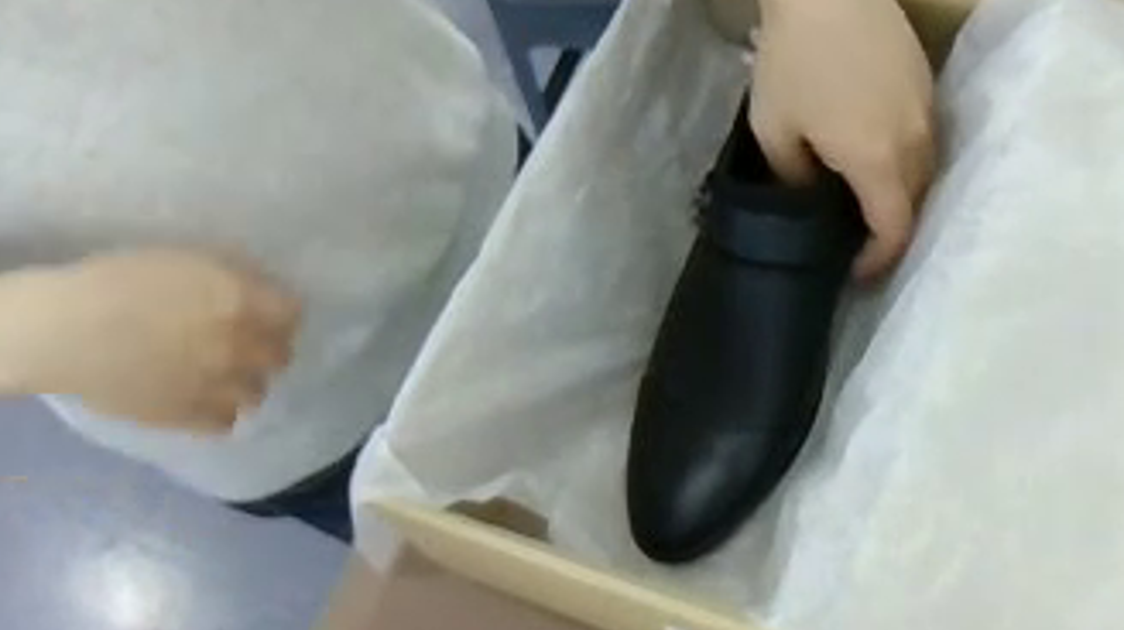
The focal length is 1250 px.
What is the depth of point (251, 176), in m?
0.591
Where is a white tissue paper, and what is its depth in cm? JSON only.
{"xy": [1077, 487], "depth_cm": 46.9}
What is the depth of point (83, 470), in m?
1.974
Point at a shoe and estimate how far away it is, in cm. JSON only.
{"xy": [728, 409], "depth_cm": 56.1}
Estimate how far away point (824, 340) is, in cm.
57.5
